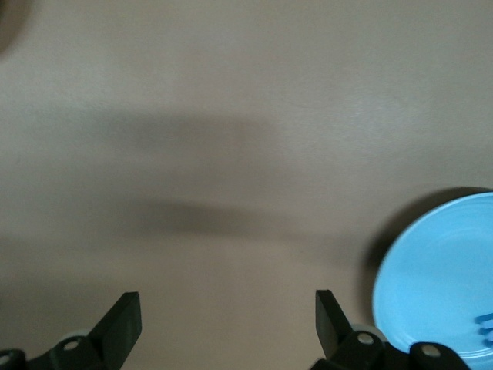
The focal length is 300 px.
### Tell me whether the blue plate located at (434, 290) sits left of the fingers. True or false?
False

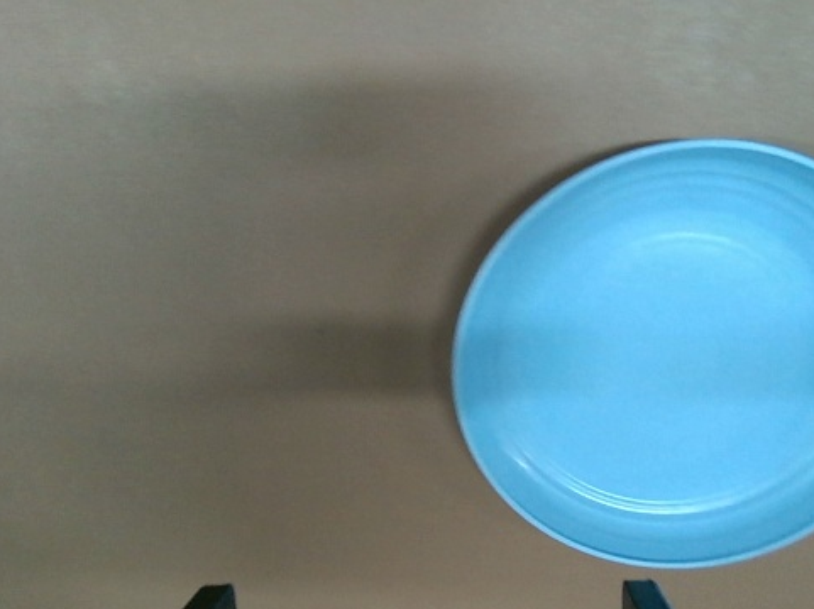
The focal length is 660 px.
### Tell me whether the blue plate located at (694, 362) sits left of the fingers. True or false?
False

